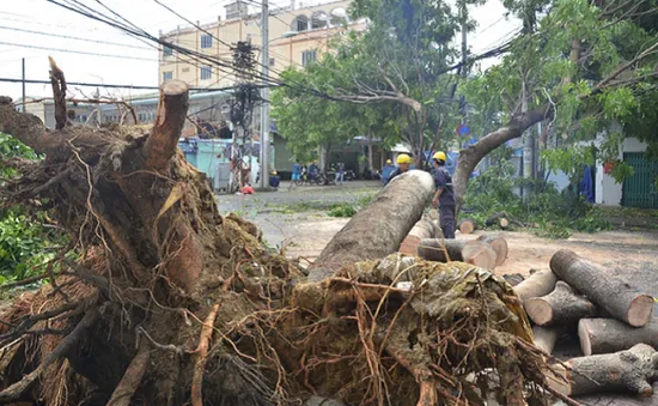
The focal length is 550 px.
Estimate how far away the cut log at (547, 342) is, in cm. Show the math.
Edges: (548, 327), (548, 354)
Actual size ≈ 25.3 cm
Size in pixels = 354 − 327 = 27 px
Distance = focal length × actual size ÷ size in pixels = 550 × 25.3 ÷ 27 = 515.4 cm
